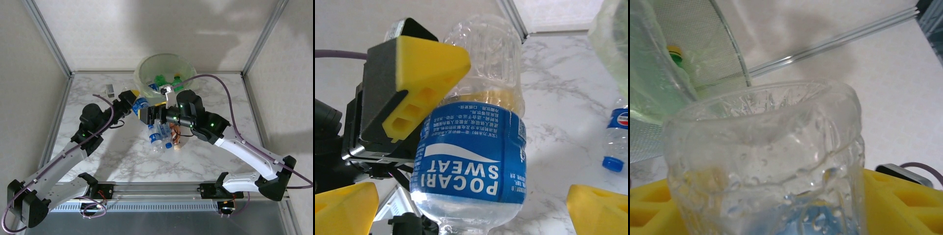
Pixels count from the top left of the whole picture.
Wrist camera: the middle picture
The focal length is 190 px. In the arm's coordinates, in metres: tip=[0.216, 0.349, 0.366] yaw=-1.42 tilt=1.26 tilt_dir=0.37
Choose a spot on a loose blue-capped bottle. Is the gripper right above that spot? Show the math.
Loose blue-capped bottle: pixel (614, 142)
Going straight down, the gripper lands at: (472, 193)
Gap right in the picture ≈ 0.107 m
Gap up in the picture ≈ 0.174 m
Picture right, in the arm's axes = (cos(yaw), sin(yaw)) = (cos(-1.42), sin(-1.42)) = (0.150, -0.989)
Picture up, in the arm's axes = (-sin(yaw), cos(yaw)) = (0.989, 0.150)
Move = gap right × picture right + gap up × picture up = 0.107 × (0.150, -0.989) + 0.174 × (0.989, 0.150) = (0.188, -0.080) m
Target = tip + move = (0.216, 0.349) + (0.188, -0.080) = (0.404, 0.269) m
Distance to move = √(0.188² + (-0.080)²) = 0.204 m
Lined up (within 0.02 m)? 0.204 ≥ 0.02, so no
